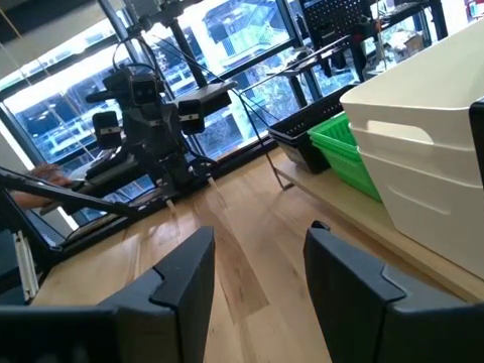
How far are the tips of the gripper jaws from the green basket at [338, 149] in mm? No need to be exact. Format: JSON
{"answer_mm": 251}
